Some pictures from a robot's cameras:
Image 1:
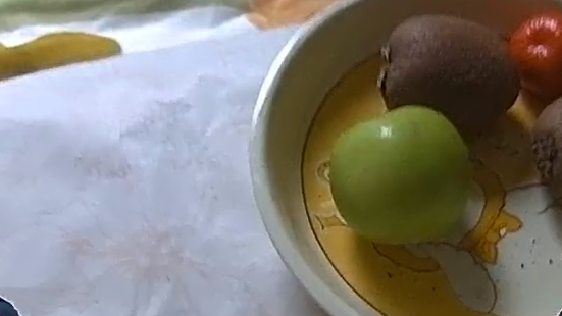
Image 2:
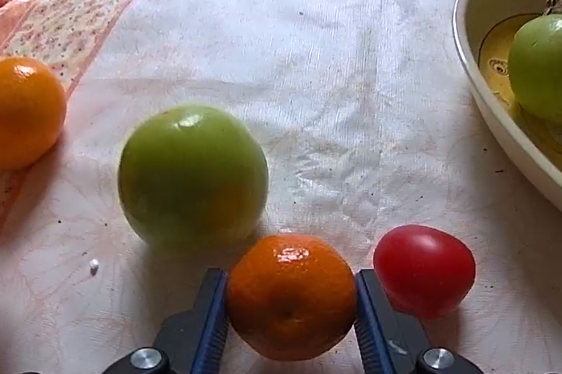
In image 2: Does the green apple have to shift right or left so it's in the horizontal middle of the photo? right
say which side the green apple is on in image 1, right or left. right
